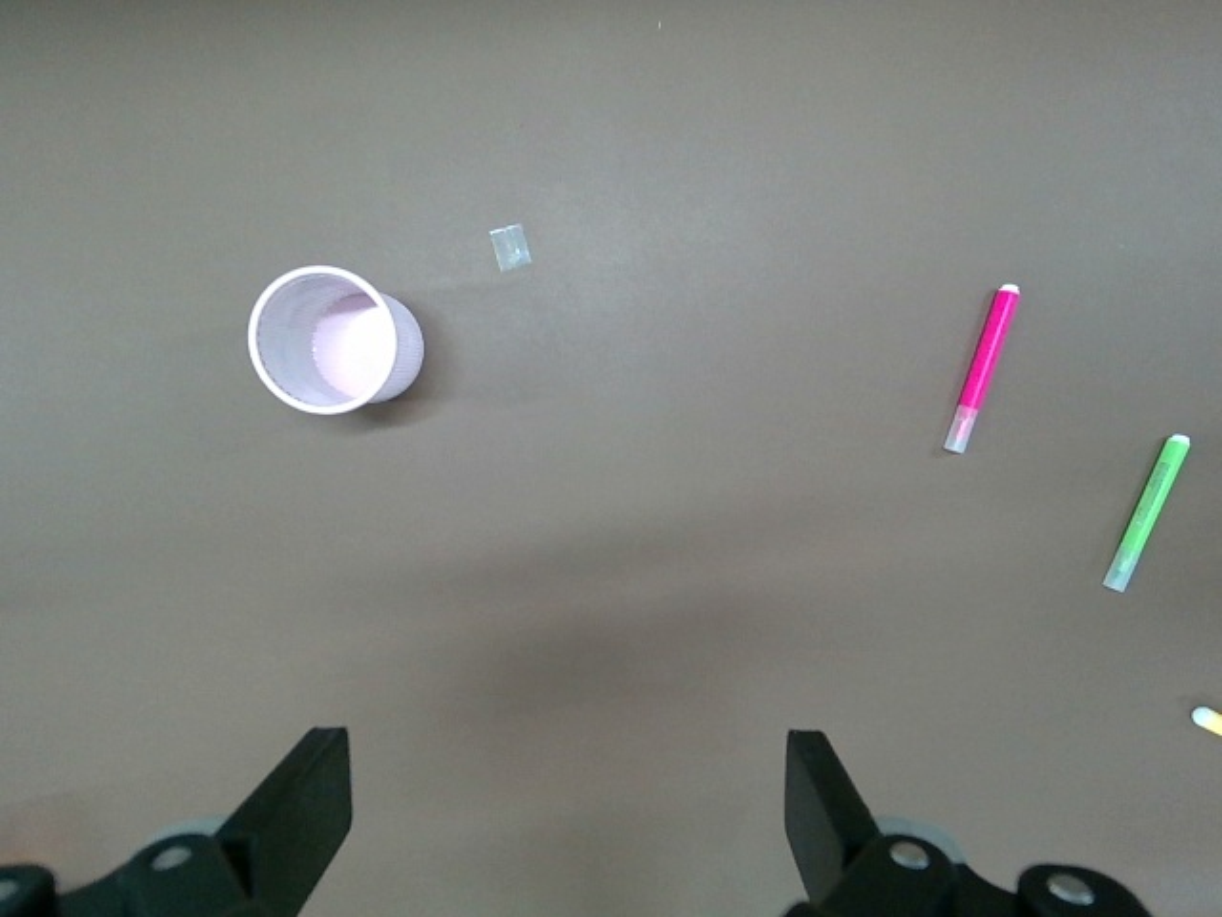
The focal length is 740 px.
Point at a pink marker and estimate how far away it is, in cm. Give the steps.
Pixel: (1003, 310)
Edge pixels: (953, 452), (1011, 286)
Span in pixels = sqrt((1011 - 953)^2 + (452 - 286)^2) = 176 px
Physical span: about 13.0 cm
Depth = focal length * physical span / span in pixels = 740 * 13.0 / 176 = 54.7 cm
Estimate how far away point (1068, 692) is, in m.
0.607
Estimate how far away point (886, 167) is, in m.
0.536
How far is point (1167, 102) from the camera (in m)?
0.537
